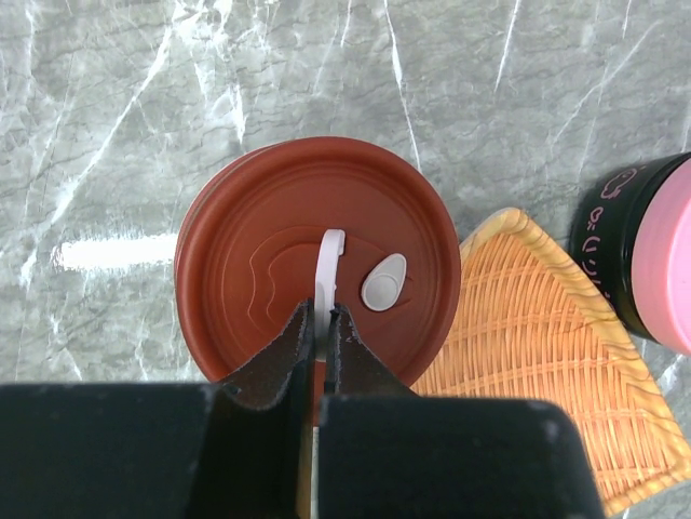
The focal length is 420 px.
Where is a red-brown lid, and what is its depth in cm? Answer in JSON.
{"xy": [255, 224], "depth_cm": 15.1}
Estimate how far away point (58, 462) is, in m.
0.030
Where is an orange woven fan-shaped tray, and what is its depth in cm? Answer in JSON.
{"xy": [536, 334], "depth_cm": 26.7}
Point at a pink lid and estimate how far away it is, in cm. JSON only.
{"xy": [661, 262], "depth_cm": 21.0}
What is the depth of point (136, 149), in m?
0.235
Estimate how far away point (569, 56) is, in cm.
27.5
